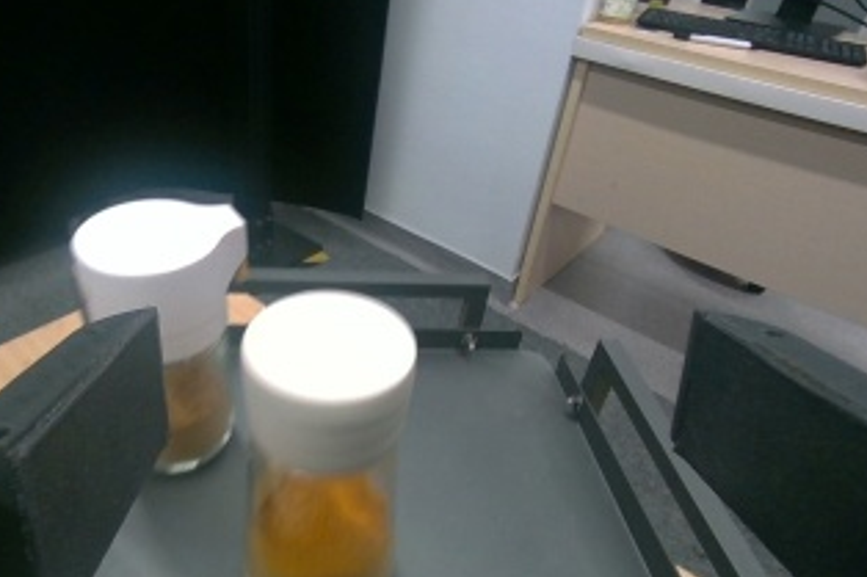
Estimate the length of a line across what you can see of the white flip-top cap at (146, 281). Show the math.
Real size ≈ 5.9 cm
Edge pixels: (78, 281), (230, 281)
Size in the image = 230 - 78 = 152 px
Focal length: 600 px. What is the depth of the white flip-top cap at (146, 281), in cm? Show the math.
Depth = focal length × real size / size in the image = 600 × 5.9 / 152 = 23.3 cm
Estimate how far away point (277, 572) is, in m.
0.22
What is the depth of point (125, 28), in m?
1.30
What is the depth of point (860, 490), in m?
0.07
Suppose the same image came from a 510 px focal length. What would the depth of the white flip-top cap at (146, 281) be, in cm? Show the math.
Depth = focal length × real size / size in the image = 510 × 5.9 / 152 = 19.8 cm
